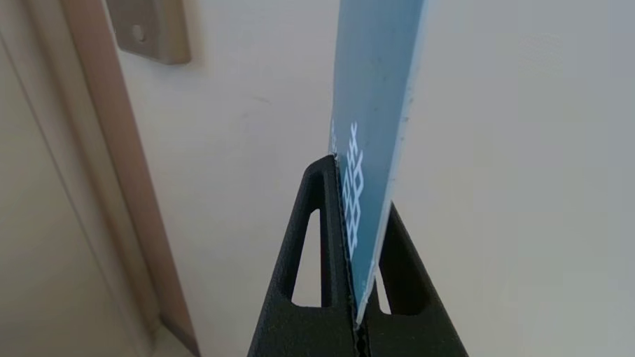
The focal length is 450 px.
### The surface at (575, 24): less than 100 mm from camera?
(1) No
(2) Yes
(1)

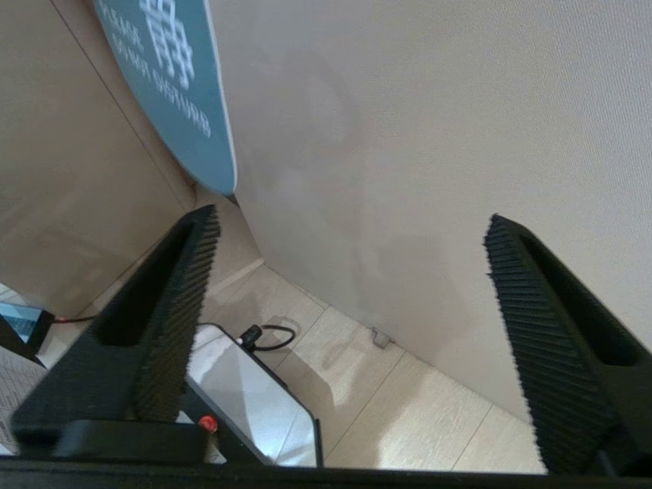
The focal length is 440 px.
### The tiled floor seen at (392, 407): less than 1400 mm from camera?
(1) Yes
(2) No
(1)

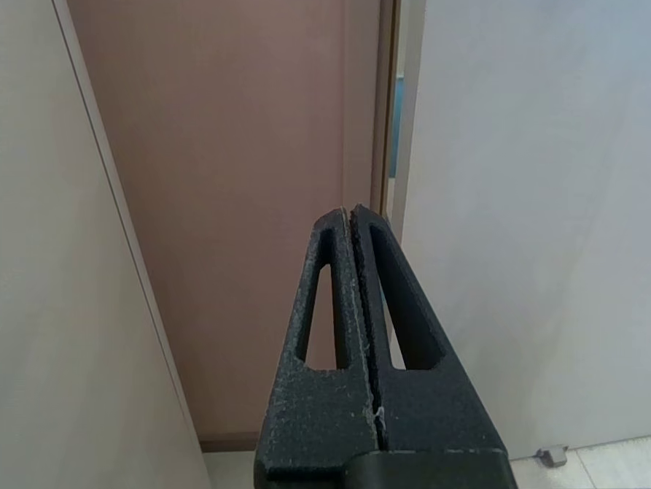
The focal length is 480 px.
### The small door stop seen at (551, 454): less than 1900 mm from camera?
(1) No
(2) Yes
(2)

